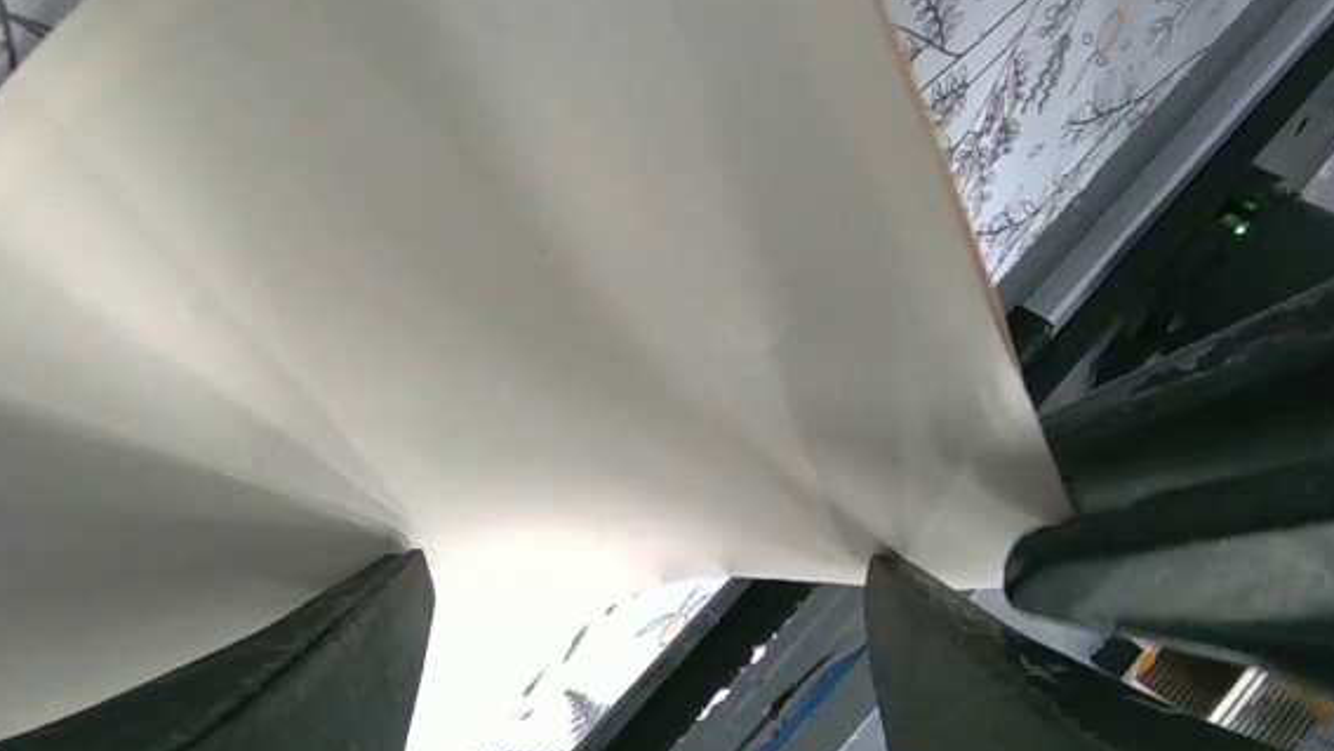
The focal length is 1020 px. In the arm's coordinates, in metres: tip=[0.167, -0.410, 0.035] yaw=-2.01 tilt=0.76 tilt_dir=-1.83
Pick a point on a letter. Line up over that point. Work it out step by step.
Letter: at (429, 227)
Where the gripper would land: (541, 496)
Offset right in the picture ≈ -0.012 m
Offset up in the picture ≈ 0.054 m
Picture right, in the arm's axes = (cos(yaw), sin(yaw)) = (cos(-2.01), sin(-2.01)) = (-0.425, -0.905)
Picture up, in the arm's axes = (-sin(yaw), cos(yaw)) = (0.905, -0.425)
Move = offset right * picture right + offset up * picture up = -0.012 * (-0.425, -0.905) + 0.054 * (0.905, -0.425) = (0.054, -0.012) m
Goal = tip + move = (0.167, -0.410) + (0.054, -0.012) = (0.221, -0.422) m
Length of the move = sqrt(0.054^2 + (-0.012)^2) = 0.055 m
Lined up to begin with (within 0.02 m)? 0.055 >= 0.02, so no
